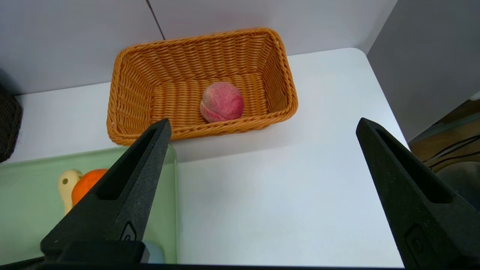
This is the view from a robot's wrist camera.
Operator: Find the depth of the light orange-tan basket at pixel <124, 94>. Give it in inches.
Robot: 16.2 inches
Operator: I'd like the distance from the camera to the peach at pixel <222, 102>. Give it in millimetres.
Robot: 384 millimetres
